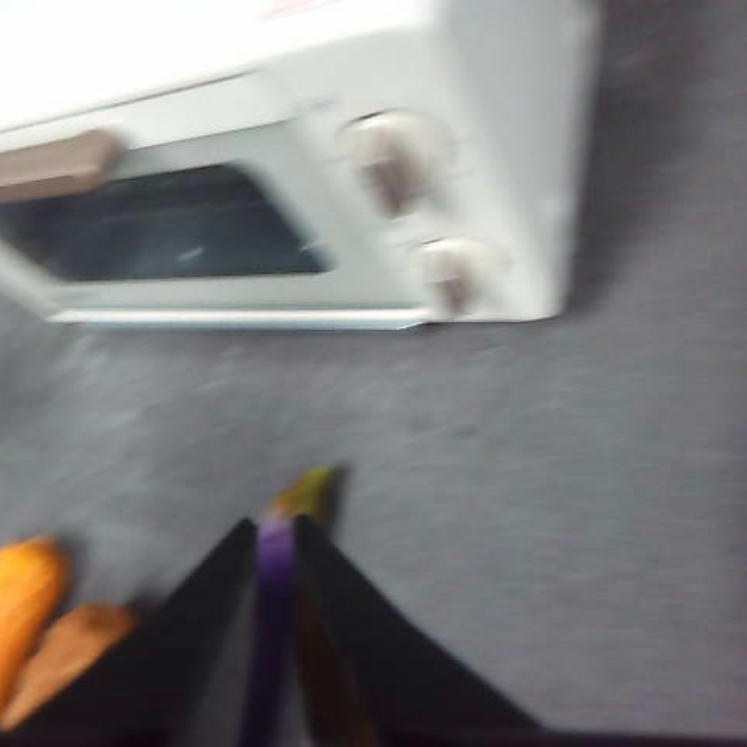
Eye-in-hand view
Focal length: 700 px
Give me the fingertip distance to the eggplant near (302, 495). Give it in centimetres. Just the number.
25.2
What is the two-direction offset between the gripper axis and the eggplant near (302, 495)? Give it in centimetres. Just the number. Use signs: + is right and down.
(1.6, 12.4)
